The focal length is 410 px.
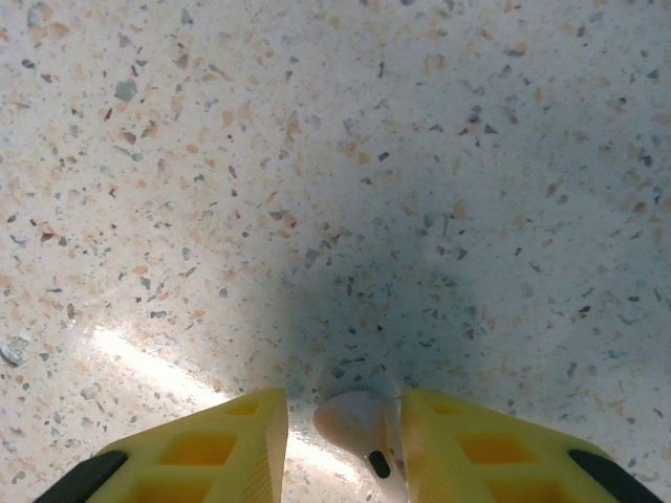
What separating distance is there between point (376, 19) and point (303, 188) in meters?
0.037

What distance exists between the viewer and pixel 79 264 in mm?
97

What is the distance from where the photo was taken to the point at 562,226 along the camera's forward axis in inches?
3.48

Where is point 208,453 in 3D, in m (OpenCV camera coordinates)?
(-0.023, 0.035, 0.073)

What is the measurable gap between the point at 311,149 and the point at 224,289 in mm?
38

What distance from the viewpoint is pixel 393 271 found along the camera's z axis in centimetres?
9.3

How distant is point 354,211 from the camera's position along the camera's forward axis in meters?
0.091

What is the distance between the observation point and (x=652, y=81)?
0.082 meters

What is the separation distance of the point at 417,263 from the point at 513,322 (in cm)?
2.6

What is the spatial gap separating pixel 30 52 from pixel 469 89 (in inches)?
3.73

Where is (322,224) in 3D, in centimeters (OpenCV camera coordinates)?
(-0.3, -0.7, 9.2)

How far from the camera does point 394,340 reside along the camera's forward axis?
0.096 metres

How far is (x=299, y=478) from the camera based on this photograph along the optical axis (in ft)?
0.342

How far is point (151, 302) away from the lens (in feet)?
0.321
